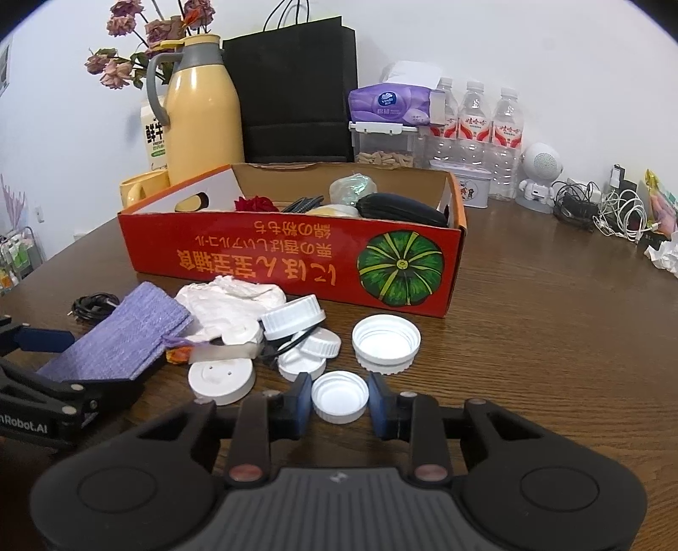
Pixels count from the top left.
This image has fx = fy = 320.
Prompt: Estimate depth: the tabletop at column 551, row 339. (in cm) Number only.
Response: 21

Prompt: When you look at this picture and think about how far things are from the camera, which would you say is nearer, the surface at column 363, row 421 or the red box at column 293, row 258?
Response: surface at column 363, row 421

Prompt: the depth at the small white cap at column 339, row 396 in cm? Number only.
Response: 16

Prompt: how far away is the surface at column 423, row 172 from the camera in this shot
(in cm) Number only.
Response: 37

